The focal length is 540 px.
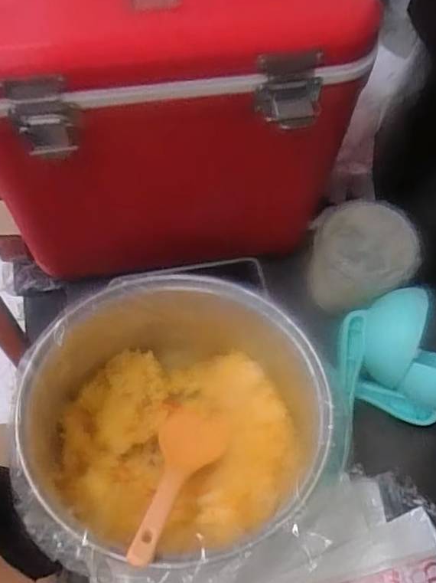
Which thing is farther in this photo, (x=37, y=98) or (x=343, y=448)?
(x=343, y=448)

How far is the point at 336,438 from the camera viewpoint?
19.70 inches

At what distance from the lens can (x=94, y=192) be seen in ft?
1.629

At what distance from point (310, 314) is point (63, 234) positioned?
29.9 centimetres

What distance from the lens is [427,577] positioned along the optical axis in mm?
464

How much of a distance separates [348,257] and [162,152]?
212 millimetres

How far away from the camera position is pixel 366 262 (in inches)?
21.31

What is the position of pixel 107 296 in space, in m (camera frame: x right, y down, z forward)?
(-0.095, 0.005, 0.465)

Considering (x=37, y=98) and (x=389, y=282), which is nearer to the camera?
(x=37, y=98)

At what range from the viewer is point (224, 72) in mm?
410

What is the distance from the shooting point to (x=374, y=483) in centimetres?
50.6

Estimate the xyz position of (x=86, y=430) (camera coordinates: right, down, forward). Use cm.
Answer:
(-12.2, 12.9, 49.1)

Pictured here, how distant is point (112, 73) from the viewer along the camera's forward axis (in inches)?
15.61

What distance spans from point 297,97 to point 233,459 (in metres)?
0.294

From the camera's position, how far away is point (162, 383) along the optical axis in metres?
0.532

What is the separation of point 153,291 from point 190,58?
182 mm

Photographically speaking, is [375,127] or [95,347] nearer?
[95,347]

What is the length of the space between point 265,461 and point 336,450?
84mm

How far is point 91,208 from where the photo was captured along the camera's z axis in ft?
1.693

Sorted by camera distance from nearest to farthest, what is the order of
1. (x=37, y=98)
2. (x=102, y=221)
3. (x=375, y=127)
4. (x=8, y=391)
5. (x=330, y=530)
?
1. (x=37, y=98)
2. (x=330, y=530)
3. (x=102, y=221)
4. (x=375, y=127)
5. (x=8, y=391)

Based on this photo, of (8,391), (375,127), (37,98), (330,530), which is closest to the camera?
(37,98)

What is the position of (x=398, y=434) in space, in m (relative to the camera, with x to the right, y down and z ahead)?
(0.178, 0.142, 0.532)

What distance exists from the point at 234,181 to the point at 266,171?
1.21 inches
